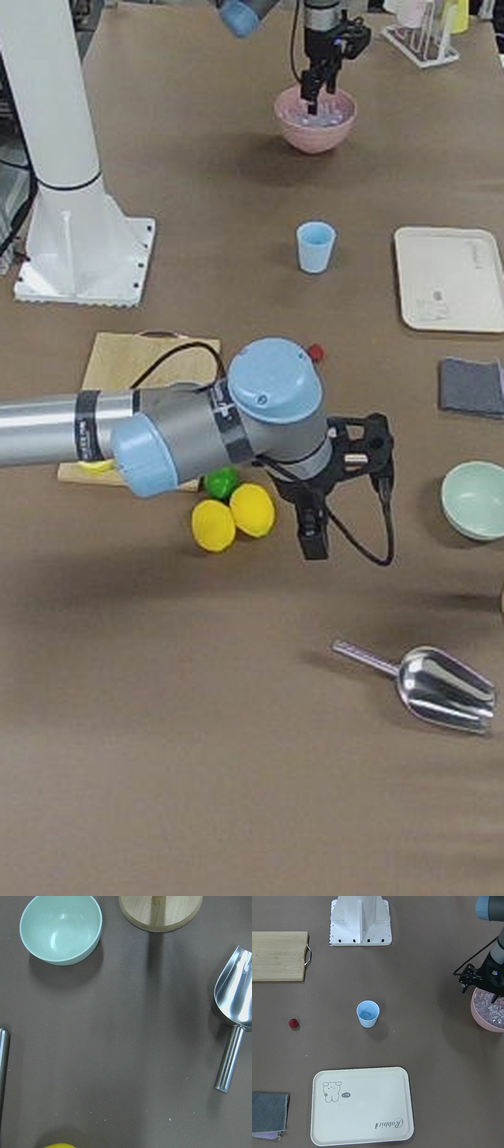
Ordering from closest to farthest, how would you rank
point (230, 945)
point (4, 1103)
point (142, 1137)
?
point (142, 1137), point (4, 1103), point (230, 945)

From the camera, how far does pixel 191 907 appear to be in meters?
0.420

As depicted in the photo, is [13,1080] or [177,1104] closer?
[177,1104]

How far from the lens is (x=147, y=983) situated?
40.9cm

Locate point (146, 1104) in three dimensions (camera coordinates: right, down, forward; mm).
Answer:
(30, 125, 368)

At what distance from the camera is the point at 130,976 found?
41.4cm

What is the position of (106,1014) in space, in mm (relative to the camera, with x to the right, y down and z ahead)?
(-32, -12, 403)

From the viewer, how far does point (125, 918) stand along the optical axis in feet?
1.438

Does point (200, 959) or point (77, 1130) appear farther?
point (200, 959)

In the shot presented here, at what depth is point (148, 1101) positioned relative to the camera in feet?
1.212

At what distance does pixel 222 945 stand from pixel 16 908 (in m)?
0.387

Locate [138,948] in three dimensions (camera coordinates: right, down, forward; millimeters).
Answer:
(22, -129, 424)

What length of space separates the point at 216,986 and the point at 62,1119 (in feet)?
1.012

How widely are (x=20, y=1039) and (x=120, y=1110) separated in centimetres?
20.3

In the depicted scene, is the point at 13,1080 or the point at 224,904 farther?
the point at 224,904

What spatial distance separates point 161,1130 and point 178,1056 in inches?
4.42

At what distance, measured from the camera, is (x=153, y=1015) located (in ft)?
1.301

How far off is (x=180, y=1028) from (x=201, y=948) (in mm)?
144

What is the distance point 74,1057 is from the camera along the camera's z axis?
39.2 centimetres

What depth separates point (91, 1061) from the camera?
0.388 meters

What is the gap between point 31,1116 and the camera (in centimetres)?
37.7

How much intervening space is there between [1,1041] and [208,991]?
346mm

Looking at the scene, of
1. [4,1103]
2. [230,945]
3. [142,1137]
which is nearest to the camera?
[142,1137]
